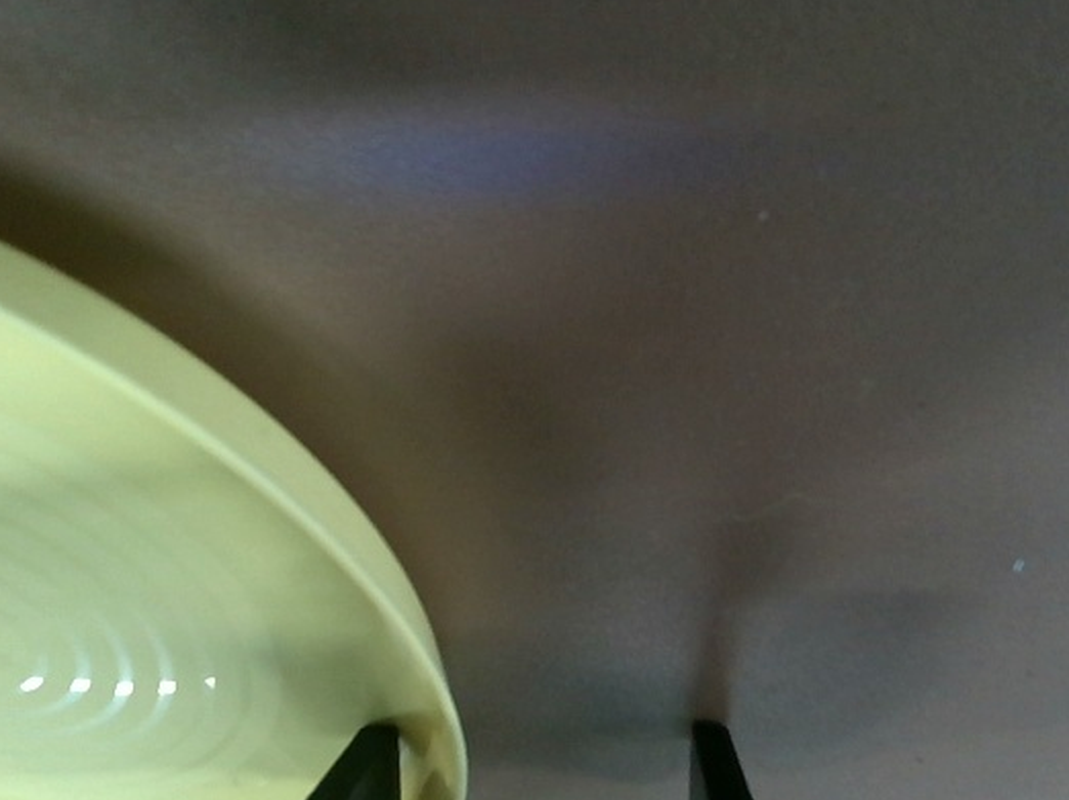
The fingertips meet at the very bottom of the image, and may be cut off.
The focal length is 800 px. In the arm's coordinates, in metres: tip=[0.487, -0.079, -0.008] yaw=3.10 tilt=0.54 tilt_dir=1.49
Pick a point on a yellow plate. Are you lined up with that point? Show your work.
Yellow plate: pixel (127, 657)
Spot straight below the gripper: (550, 764)
Offset right in the image ~ -0.070 m
Offset up in the image ~ 0.041 m
Image right, in the arm's axes = (cos(yaw), sin(yaw)) = (cos(3.10), sin(3.10)) = (-0.999, 0.042)
Image up, in the arm's axes = (-sin(yaw), cos(yaw)) = (-0.042, -0.999)
Move = offset right * image right + offset up * image up = -0.070 * (-0.999, 0.042) + 0.041 * (-0.042, -0.999) = (0.068, -0.044) m
New position = tip + move = (0.487, -0.079) + (0.068, -0.044) = (0.555, -0.123) m
Distance to move = sqrt(0.068**2 + (-0.044)**2) = 0.081 m
Lined up (within 0.02 m)? 0.081 >= 0.02, so no
